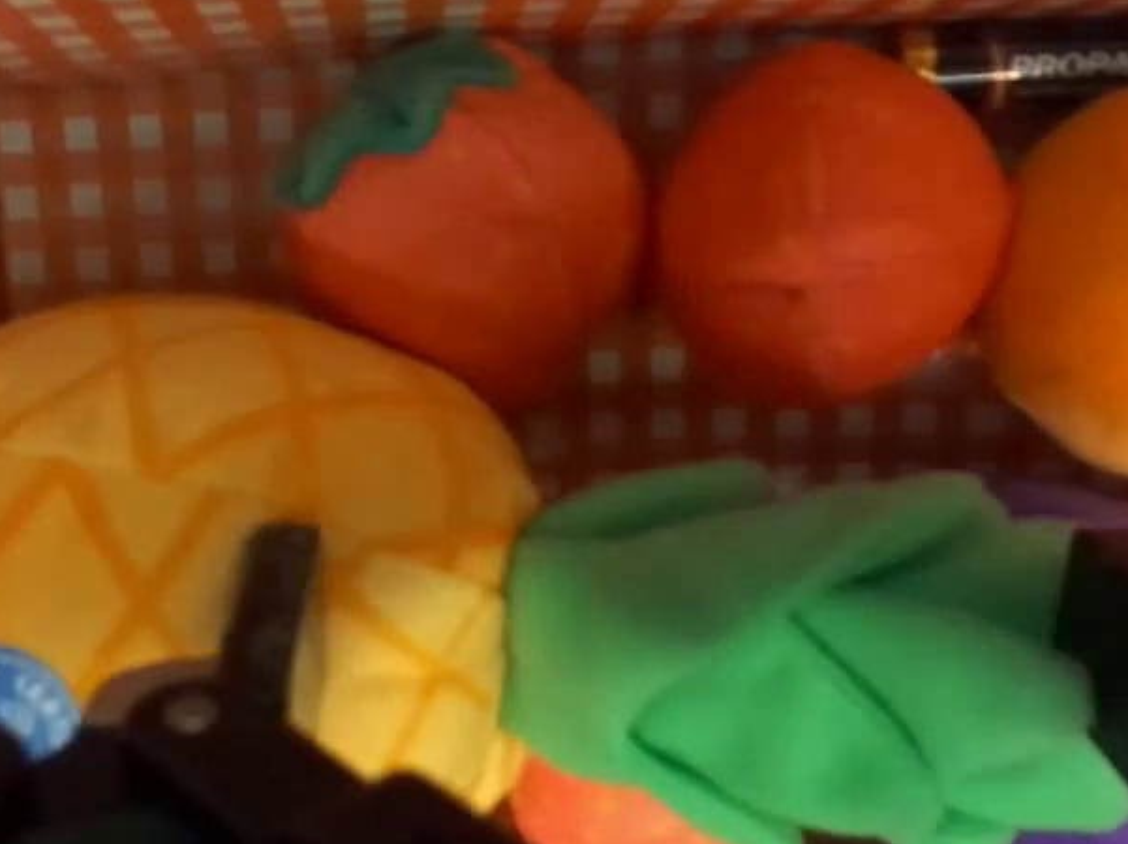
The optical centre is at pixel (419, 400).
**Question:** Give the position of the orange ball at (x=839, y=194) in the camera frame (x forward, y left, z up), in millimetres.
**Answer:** [179, -55, 26]

